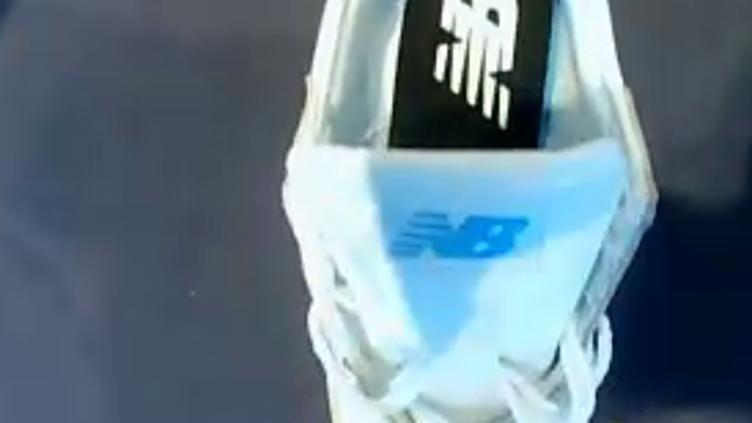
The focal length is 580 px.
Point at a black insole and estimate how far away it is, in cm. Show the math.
Pixel: (476, 23)
Opposite edges: (402, 30), (549, 45)
Size in pixels = sqrt((549 - 402)^2 + (45 - 30)^2) = 148 px
Actual size: about 4.7 cm
Depth = focal length * actual size / size in pixels = 580 * 4.7 / 148 = 18.4 cm
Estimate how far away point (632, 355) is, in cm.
25.1
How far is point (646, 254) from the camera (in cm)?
24.8
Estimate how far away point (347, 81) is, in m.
0.167
